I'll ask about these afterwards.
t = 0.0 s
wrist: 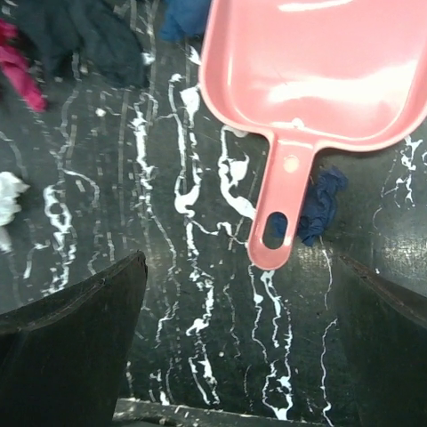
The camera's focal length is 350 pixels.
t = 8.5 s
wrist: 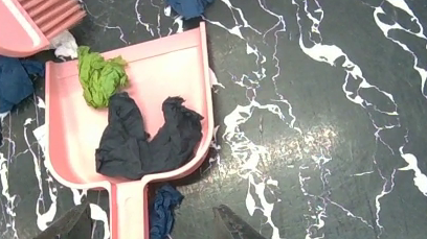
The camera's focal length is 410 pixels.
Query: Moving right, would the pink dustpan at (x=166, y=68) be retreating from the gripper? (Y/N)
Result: Y
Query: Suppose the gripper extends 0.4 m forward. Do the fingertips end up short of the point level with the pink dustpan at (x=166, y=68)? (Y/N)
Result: N
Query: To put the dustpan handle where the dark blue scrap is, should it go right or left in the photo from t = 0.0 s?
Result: left
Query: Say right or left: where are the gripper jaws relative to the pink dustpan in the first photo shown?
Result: left
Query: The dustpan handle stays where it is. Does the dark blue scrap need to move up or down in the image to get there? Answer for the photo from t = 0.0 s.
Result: down
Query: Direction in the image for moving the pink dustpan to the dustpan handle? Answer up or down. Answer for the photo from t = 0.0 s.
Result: down
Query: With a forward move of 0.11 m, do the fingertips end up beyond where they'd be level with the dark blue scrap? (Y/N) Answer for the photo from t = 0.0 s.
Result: N
